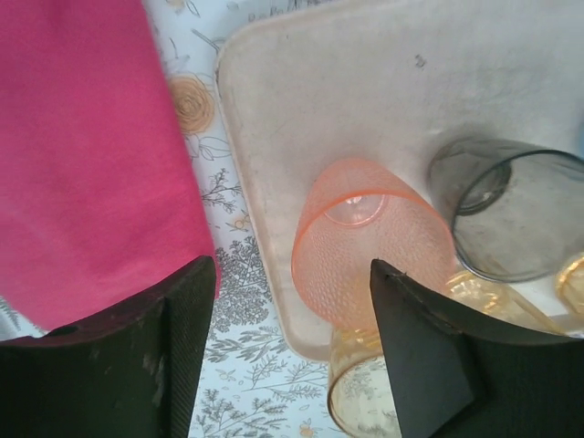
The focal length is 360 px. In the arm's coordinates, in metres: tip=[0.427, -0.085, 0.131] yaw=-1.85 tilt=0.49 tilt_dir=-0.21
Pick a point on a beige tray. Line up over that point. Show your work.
Beige tray: at (380, 81)
Where the gripper would land: (293, 243)
Offset right in the picture ≈ 0.051 m
Offset up in the picture ≈ 0.071 m
Picture right, in the arm's axes = (cos(yaw), sin(yaw)) = (cos(-1.85), sin(-1.85)) = (-0.276, -0.961)
Picture up, in the arm's axes = (-sin(yaw), cos(yaw)) = (0.961, -0.276)
Move = offset right × picture right + offset up × picture up = 0.051 × (-0.276, -0.961) + 0.071 × (0.961, -0.276) = (0.054, -0.069) m
Goal = tip + move = (0.427, -0.085) + (0.054, -0.069) = (0.481, -0.154) m
Length of the move = √(0.054² + (-0.069)²) = 0.088 m
Already lined up (within 0.02 m)? 0.088 ≥ 0.02, so no
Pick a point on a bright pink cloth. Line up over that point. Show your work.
Bright pink cloth: at (102, 214)
Where the gripper would land: (293, 243)
Offset right in the picture ≈ -0.127 m
Offset up in the picture ≈ -0.009 m, after correcting for the viewing angle (in raw pixels, the point is above the landing spot)
Picture right, in the arm's axes = (cos(yaw), sin(yaw)) = (cos(-1.85), sin(-1.85)) = (-0.276, -0.961)
Picture up, in the arm's axes = (-sin(yaw), cos(yaw)) = (0.961, -0.276)
Move = offset right × picture right + offset up × picture up = -0.127 × (-0.276, -0.961) + (-0.009) × (0.961, -0.276) = (0.026, 0.125) m
Goal = tip + move = (0.427, -0.085) + (0.026, 0.125) = (0.453, 0.040) m
Length of the move = √(0.026² + 0.125²) = 0.128 m
Already lined up (within 0.02 m)? 0.128 ≥ 0.02, so no
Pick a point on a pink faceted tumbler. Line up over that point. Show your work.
Pink faceted tumbler: at (361, 216)
Where the gripper would land: (293, 243)
Offset right in the picture ≈ 0.046 m
Offset up in the picture ≈ -0.023 m, after correcting for the viewing angle (in raw pixels, the point is above the landing spot)
Picture right, in the arm's axes = (cos(yaw), sin(yaw)) = (cos(-1.85), sin(-1.85)) = (-0.276, -0.961)
Picture up, in the arm's axes = (-sin(yaw), cos(yaw)) = (0.961, -0.276)
Move = offset right × picture right + offset up × picture up = 0.046 × (-0.276, -0.961) + (-0.023) × (0.961, -0.276) = (-0.035, -0.038) m
Goal = tip + move = (0.427, -0.085) + (-0.035, -0.038) = (0.392, -0.123) m
Length of the move = √((-0.035)² + (-0.038)²) = 0.052 m
Already lined up (within 0.02 m)? 0.052 ≥ 0.02, so no
